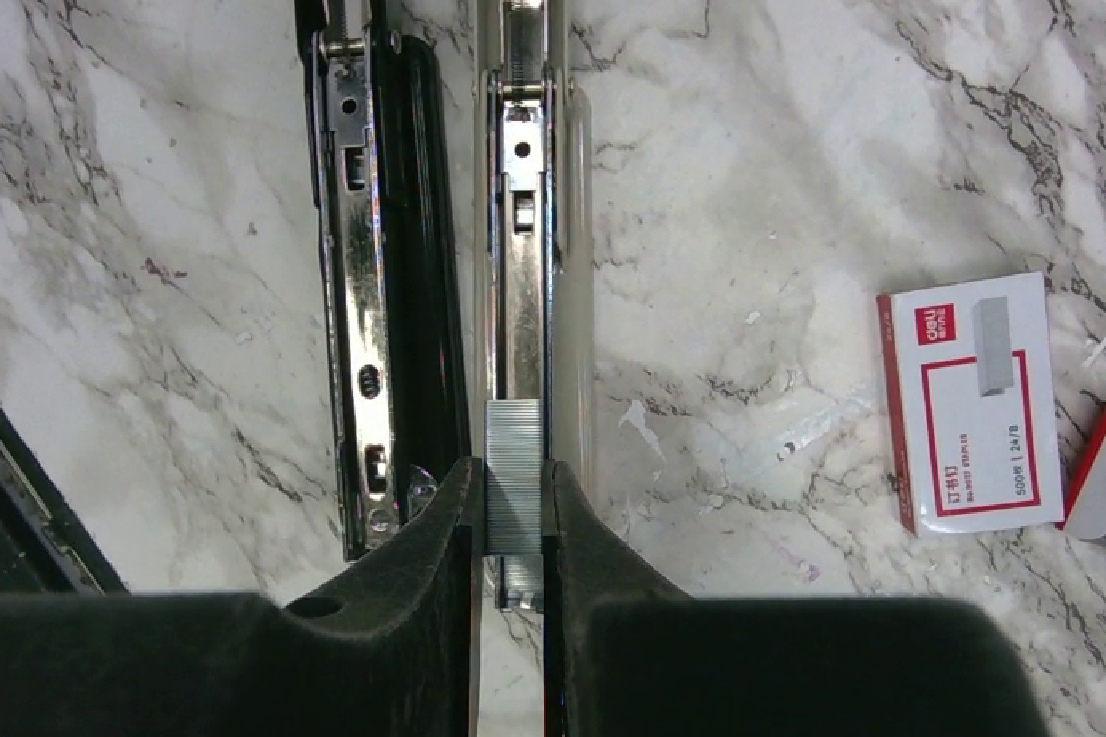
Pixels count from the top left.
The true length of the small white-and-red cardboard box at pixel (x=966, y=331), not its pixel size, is 0.067 metres.
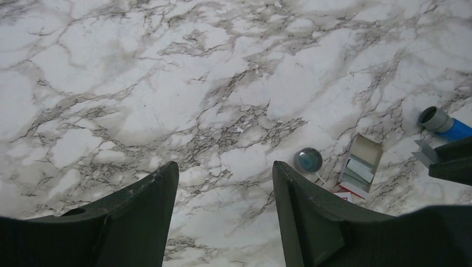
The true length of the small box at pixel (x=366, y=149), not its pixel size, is 0.075 metres.
